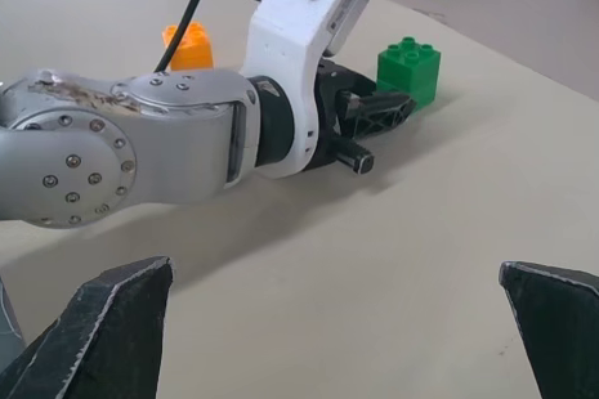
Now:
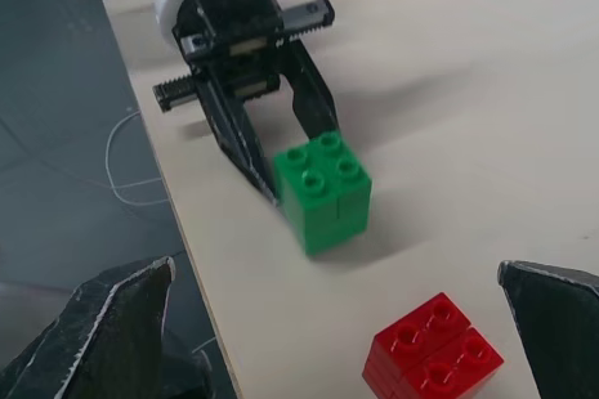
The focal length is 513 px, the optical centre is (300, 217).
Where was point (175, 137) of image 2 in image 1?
hidden
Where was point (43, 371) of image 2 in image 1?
on the gripper
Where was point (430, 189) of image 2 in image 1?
[346, 338]
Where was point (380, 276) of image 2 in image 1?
out of view
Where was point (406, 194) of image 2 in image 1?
[322, 350]
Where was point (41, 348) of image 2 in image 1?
on the gripper
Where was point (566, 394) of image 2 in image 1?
on the gripper
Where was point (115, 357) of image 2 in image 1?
on the gripper
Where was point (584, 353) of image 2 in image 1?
on the gripper
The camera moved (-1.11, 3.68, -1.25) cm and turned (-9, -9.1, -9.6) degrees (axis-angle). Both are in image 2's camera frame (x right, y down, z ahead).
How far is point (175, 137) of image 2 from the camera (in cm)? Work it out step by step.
Match in image 1: hidden, so can't triangulate
Depth by eye: about 26.6 cm
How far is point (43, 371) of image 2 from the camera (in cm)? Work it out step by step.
Match in image 1: it moves with the camera, so can't triangulate
Depth by eye: about 6.2 cm
